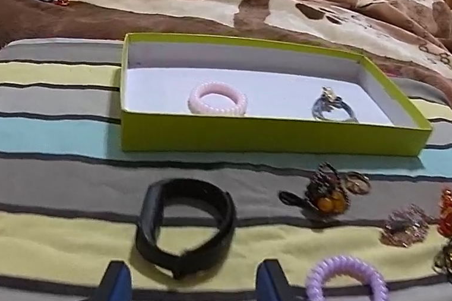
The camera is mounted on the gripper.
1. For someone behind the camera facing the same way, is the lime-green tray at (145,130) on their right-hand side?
No.
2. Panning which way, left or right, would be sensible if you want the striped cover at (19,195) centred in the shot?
Left.
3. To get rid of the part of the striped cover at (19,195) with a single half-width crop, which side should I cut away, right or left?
Left.
